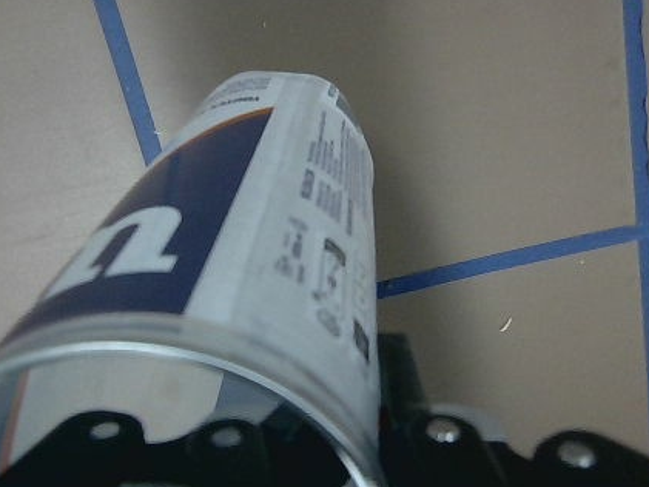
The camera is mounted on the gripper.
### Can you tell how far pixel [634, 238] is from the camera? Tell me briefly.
Depth: 38.8 centimeters.

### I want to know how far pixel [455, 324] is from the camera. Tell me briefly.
Pixel [455, 324] sits about 39.9 centimeters away.

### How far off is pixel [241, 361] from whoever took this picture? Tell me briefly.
Maybe 12.1 centimeters.

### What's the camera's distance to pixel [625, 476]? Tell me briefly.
Approximately 10.7 centimeters.

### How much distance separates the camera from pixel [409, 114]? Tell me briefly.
It's about 35.1 centimeters away.

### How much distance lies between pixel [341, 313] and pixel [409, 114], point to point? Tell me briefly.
Estimated: 22.0 centimeters.

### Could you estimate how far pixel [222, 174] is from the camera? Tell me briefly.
Around 18.0 centimeters.

